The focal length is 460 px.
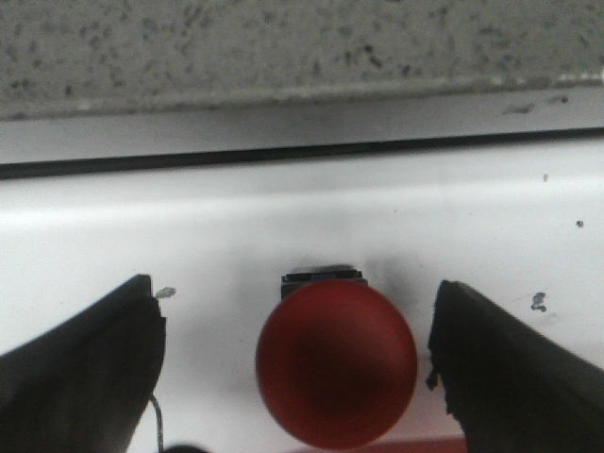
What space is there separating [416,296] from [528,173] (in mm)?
69

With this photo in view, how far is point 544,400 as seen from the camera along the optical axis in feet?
0.238

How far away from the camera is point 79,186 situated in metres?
0.193

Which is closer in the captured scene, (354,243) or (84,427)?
(84,427)

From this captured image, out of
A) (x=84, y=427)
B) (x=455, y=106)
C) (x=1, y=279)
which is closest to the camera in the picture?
(x=84, y=427)

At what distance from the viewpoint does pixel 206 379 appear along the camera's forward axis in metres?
0.182

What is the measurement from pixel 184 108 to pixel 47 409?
5.8 cm

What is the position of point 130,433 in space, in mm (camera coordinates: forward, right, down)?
(95, -35, 46)

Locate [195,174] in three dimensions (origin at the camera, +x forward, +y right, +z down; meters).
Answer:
(0.193, -0.045, -0.013)

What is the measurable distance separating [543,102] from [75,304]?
177 mm

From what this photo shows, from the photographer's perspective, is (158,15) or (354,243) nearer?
(158,15)

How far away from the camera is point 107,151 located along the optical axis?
132 millimetres

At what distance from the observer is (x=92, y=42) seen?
95 millimetres

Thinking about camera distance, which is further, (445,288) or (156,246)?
(156,246)

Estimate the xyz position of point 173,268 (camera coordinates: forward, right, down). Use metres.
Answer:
(0.188, -0.053, 0.026)

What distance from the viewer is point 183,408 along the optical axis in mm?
180

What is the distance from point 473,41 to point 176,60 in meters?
0.060

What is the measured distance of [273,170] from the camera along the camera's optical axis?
19.3 cm

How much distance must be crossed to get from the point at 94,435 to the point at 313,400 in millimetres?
48

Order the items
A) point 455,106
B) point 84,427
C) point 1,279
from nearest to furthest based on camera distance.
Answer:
point 84,427 → point 455,106 → point 1,279

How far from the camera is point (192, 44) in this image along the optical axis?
0.094 m

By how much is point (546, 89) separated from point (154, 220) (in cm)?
14.9

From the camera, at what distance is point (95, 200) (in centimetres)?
19.2
